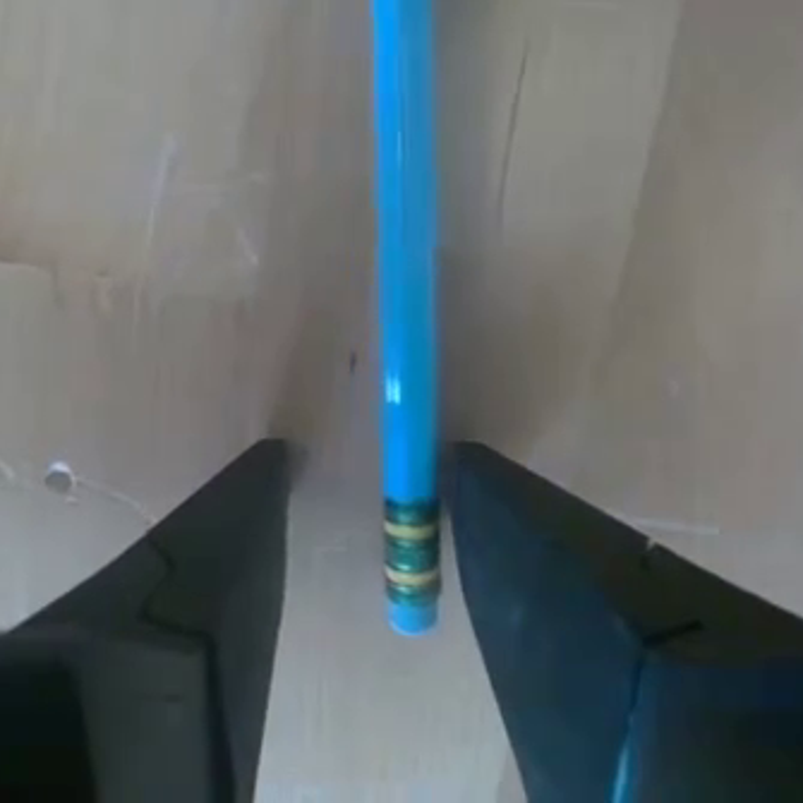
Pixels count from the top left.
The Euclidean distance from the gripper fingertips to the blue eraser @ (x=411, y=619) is 1.7 cm.
